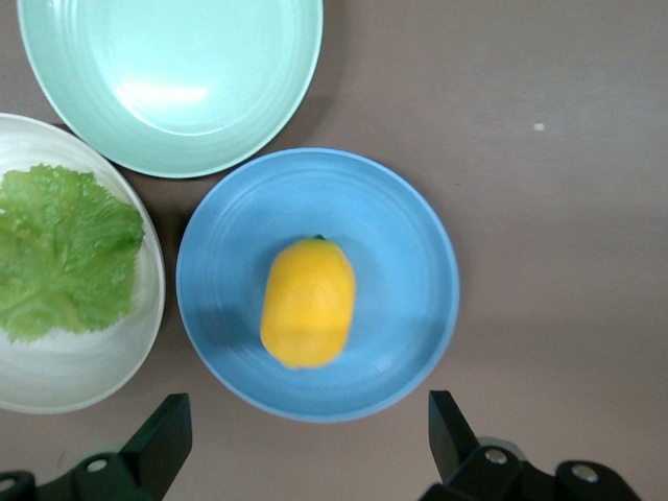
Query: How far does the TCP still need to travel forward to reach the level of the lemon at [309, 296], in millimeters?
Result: 86
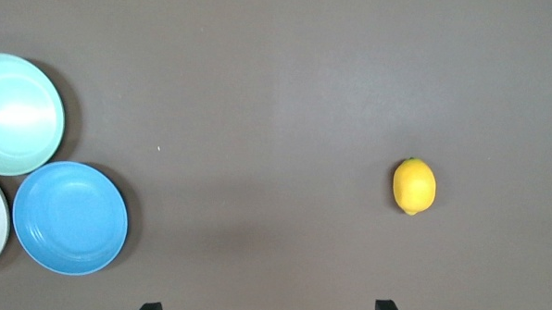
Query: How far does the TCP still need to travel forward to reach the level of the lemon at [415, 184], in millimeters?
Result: 391
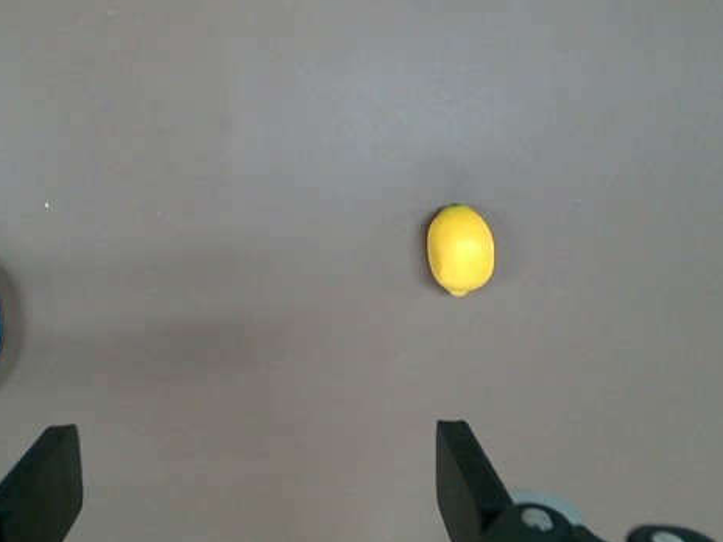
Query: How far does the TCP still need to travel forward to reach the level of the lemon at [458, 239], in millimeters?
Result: 417
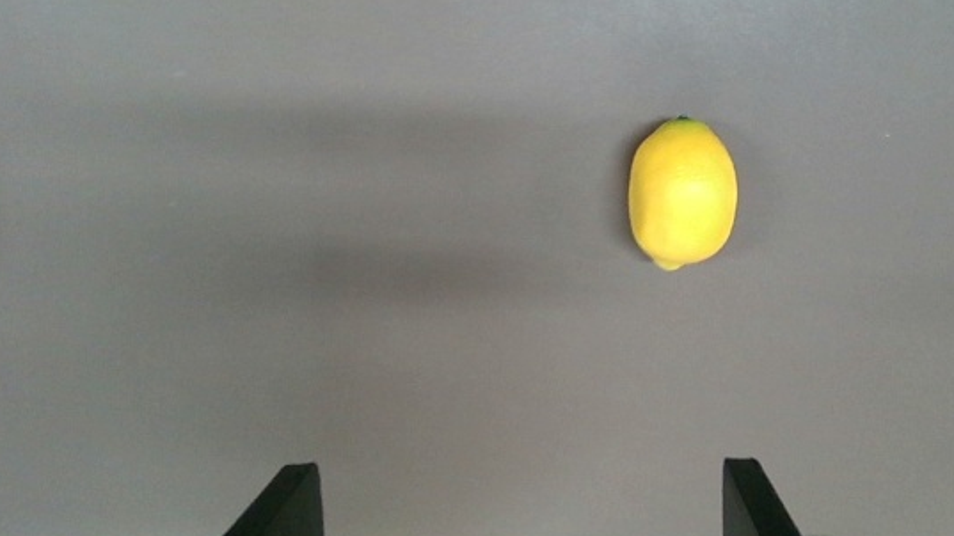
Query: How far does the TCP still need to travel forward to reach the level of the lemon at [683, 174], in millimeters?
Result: 228
